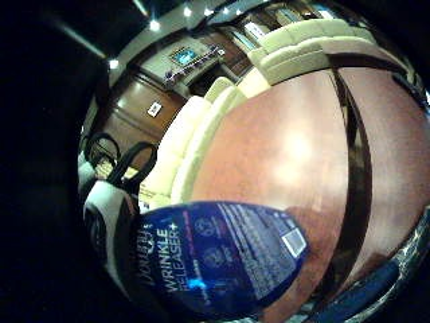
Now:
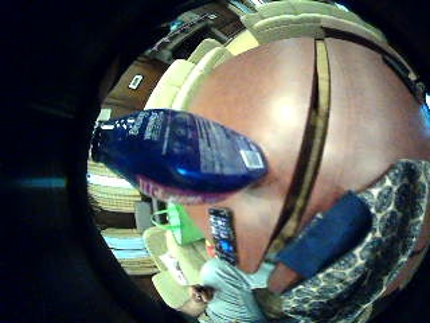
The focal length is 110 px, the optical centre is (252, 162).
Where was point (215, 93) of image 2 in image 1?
[234, 140]
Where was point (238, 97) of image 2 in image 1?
[261, 149]
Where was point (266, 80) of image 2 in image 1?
[291, 129]
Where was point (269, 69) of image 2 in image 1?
[292, 114]
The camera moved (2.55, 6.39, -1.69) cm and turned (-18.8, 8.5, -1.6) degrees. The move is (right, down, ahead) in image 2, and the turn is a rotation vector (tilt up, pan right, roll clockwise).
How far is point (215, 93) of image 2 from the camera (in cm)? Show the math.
Match in image 1: (234, 140)
Lens distortion: too large to triangulate
Estimated depth ≈ 38.7 cm
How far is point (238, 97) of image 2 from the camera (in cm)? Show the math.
Match in image 1: (261, 149)
Lens distortion: too large to triangulate
Estimated depth ≈ 29.1 cm
